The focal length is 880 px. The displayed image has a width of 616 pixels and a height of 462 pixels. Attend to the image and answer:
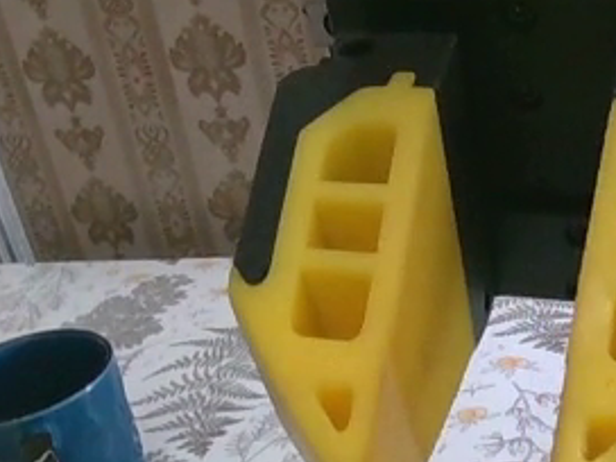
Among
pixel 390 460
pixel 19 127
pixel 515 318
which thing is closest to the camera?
pixel 390 460

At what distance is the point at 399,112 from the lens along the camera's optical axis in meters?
0.131

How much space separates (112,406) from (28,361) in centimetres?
6.9

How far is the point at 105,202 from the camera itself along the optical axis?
872 mm

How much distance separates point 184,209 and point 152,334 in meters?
0.193

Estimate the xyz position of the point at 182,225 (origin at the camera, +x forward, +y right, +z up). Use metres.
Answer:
(0.853, -0.113, 0.004)

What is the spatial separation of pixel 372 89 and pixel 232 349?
0.511 m

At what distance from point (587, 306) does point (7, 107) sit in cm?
81.9

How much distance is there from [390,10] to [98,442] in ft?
1.182

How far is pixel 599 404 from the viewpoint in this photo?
0.100 metres

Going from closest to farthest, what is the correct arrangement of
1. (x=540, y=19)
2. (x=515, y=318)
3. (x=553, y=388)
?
1. (x=540, y=19)
2. (x=553, y=388)
3. (x=515, y=318)

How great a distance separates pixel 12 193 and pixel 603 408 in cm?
86.2

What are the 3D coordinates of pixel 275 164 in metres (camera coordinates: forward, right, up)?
(0.134, -0.004, 0.010)

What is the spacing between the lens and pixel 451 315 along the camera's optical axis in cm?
14.6

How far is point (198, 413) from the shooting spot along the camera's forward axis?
56.5cm

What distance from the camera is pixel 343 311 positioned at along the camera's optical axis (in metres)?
0.125

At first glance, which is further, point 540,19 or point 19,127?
point 19,127

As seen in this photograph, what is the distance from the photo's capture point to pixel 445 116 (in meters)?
0.136

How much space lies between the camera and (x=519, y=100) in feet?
0.489

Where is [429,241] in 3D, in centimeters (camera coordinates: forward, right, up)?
(13.0, 1.8, -0.2)

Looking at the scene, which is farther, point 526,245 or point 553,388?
point 553,388

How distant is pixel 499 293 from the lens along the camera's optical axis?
178mm

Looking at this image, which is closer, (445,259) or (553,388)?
(445,259)
